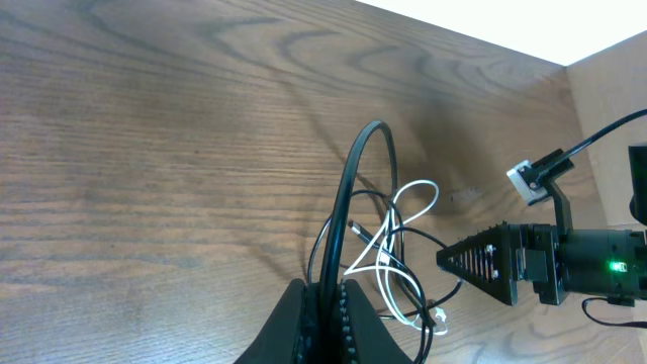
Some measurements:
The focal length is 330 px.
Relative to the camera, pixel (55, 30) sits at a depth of 28.6 cm.
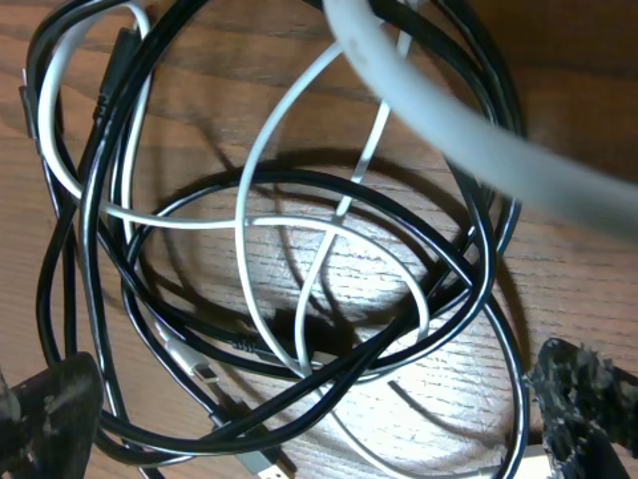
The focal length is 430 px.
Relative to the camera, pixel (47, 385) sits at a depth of 7.5 cm.
